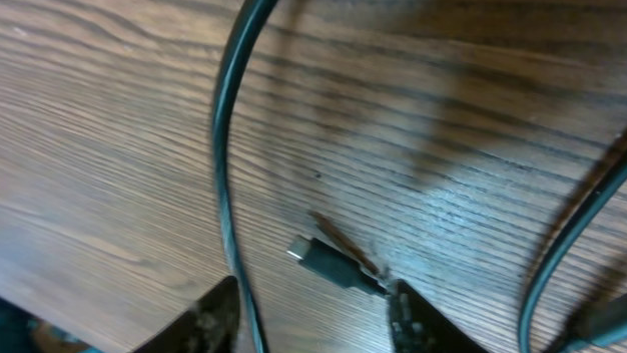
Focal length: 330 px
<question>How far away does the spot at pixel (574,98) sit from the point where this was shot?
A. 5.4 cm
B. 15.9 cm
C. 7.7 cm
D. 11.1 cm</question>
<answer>C</answer>
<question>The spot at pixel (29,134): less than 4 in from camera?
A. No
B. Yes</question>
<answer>A</answer>
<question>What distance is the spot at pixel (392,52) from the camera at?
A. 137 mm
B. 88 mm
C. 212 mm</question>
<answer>B</answer>
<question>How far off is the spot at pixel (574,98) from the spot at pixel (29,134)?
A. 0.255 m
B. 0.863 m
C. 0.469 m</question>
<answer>A</answer>
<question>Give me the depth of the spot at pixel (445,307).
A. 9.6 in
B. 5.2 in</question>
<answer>B</answer>
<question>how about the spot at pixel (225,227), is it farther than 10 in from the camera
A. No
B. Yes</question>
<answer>A</answer>
